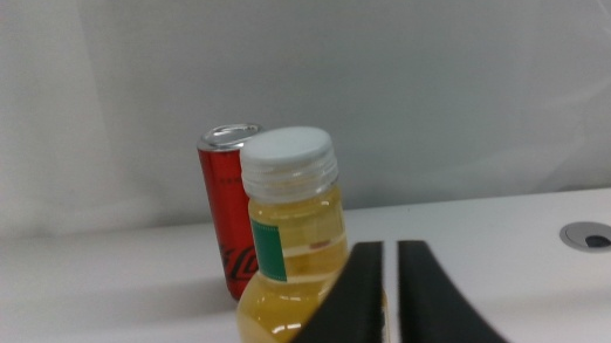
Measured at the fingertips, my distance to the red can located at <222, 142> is 32.7 cm.
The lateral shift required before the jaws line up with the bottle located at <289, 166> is 4.0 cm left.
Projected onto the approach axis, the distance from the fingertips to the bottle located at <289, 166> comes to 9.4 cm.
